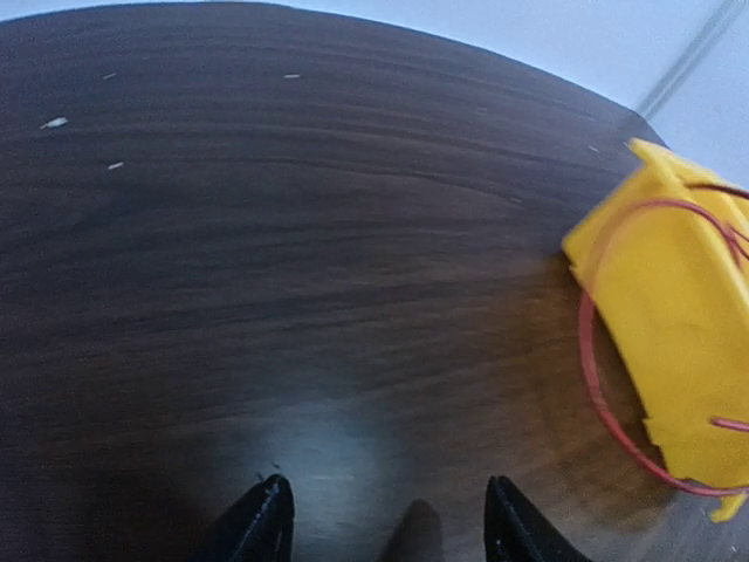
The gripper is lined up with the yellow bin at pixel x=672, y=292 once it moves 0.130 m to the right and 0.026 m up.
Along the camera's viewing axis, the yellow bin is 0.148 m out.
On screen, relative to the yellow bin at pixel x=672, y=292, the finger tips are lower.
